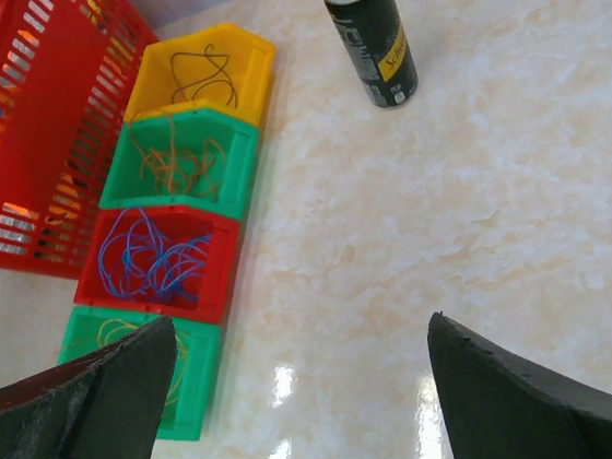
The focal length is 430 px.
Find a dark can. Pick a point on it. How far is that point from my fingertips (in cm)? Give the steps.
Where the fingertips would meet: pixel (302, 324), depth ~ 14.9 cm
Dark can: pixel (371, 27), depth ~ 37.1 cm
Ahead = object depth - fingertip depth = 37.1 - 14.9 = 22.2 cm
Right of the fingertips ~ 5.4 cm
Down from the fingertips ~ -22.8 cm
Distance = sqrt(ahead**2 + right**2 + down**2) = sqrt(22.2**2 + 5.4**2 + (-22.8)**2) = 32.3 cm
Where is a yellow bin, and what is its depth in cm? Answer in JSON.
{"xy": [218, 68], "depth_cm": 57.9}
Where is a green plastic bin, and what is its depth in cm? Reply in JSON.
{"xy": [128, 190], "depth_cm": 55.3}
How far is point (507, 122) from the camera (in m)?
0.417
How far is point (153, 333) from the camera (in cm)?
12.6
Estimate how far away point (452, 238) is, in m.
0.409
